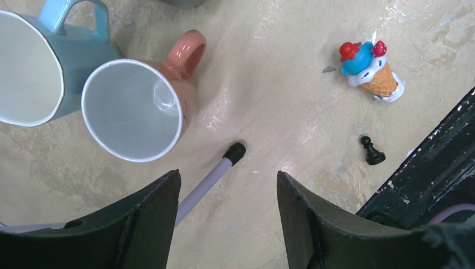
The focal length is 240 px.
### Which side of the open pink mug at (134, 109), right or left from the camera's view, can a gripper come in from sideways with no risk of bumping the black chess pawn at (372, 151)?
left

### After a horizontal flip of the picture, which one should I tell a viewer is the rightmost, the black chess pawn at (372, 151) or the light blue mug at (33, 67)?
the light blue mug

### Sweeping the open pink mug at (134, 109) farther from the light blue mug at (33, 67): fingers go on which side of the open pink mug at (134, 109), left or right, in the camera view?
left

